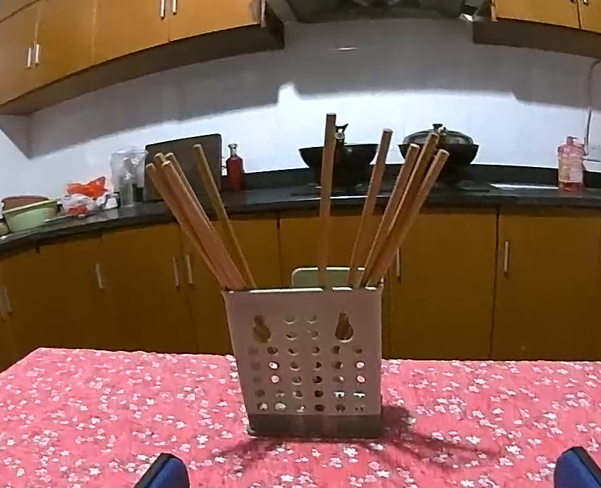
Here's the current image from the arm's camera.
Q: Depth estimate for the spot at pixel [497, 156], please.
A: roughly 6 ft
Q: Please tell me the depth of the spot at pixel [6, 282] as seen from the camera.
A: roughly 5 ft
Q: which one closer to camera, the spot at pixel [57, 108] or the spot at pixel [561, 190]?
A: the spot at pixel [561, 190]
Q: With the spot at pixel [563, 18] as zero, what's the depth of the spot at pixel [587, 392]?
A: roughly -3 ft
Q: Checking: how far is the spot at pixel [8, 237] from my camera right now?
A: roughly 6 ft
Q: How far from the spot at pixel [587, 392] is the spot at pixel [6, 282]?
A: roughly 6 ft
